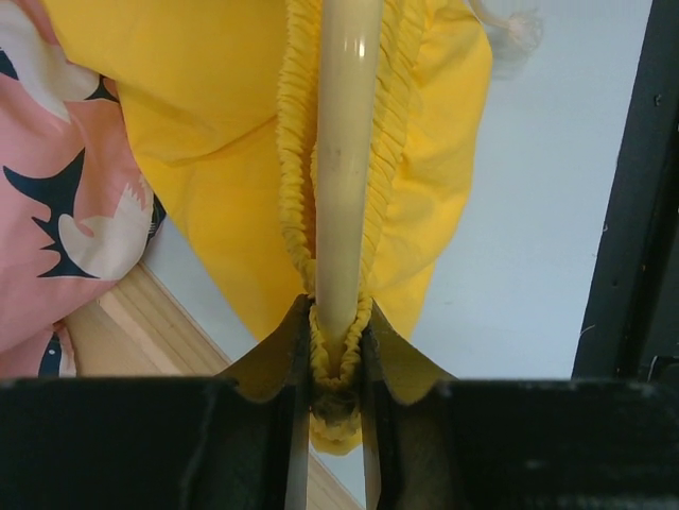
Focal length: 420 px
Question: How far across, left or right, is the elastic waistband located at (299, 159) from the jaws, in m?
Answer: 0.012 m to the left

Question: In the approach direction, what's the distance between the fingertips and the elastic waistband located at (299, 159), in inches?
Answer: 1.2 in

